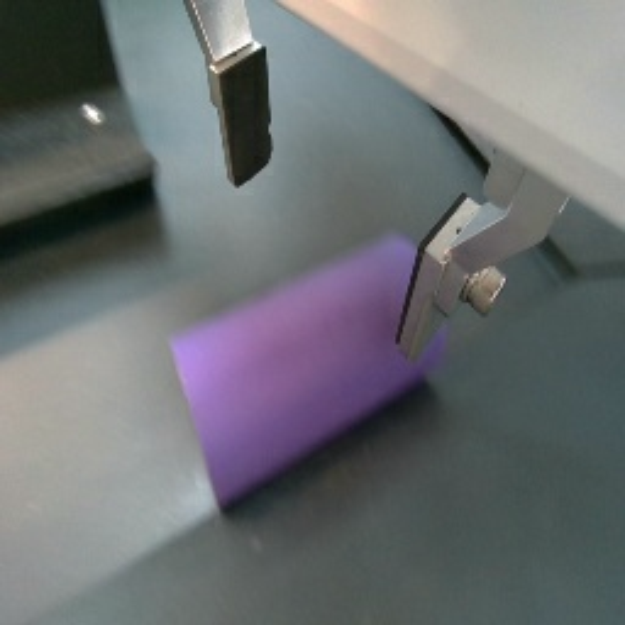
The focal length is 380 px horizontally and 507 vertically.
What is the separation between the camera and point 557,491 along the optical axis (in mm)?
166

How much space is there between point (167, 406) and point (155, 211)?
92 millimetres

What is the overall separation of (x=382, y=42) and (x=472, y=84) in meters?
0.02

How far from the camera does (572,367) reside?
0.20m

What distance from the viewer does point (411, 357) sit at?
14.4cm

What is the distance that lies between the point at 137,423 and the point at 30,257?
0.311ft

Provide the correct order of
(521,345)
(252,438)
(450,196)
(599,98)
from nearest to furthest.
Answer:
(599,98) → (252,438) → (521,345) → (450,196)

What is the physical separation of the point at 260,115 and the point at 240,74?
0.01 metres

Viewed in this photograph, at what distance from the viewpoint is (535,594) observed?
0.15 meters

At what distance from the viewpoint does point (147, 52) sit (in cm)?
28.1

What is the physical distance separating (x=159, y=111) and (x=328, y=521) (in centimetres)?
22.1

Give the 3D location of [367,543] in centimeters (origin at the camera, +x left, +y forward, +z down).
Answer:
(-2.5, 15.1, 6.9)

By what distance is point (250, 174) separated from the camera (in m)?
0.16

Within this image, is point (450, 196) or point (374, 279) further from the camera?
point (450, 196)

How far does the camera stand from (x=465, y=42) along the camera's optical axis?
0.211 feet

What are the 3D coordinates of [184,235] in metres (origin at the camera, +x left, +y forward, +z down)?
(0.067, 0.212, -0.032)

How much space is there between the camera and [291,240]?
219 mm

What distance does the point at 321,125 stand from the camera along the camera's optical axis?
0.27m

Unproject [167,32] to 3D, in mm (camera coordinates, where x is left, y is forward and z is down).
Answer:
(108, 294, -164)

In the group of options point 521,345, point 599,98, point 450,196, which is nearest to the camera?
point 599,98

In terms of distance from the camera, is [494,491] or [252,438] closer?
[252,438]

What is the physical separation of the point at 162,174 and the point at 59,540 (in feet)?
0.51

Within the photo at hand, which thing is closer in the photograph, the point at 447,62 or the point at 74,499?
the point at 447,62
